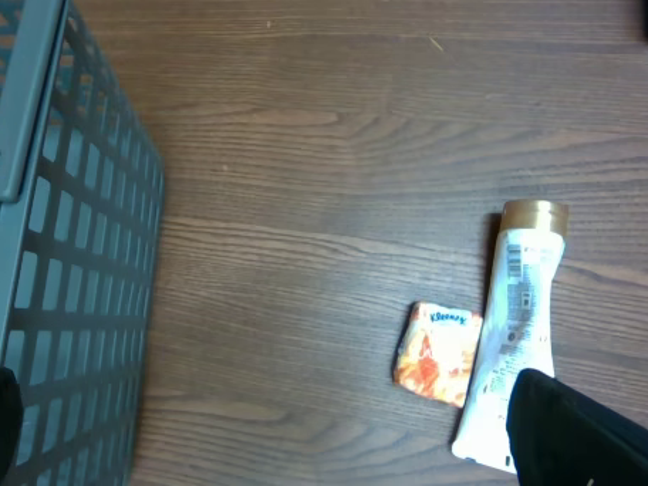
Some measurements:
Input: The tube on the left side of the tool?
Output: nope
Input: Along the viewing direction, how far away is the tube? [inches] Just the number.
Output: 14
Input: Along the approach vector, what's the offset from the TCP to the gold cap? [inches] Just the number.
Output: 10
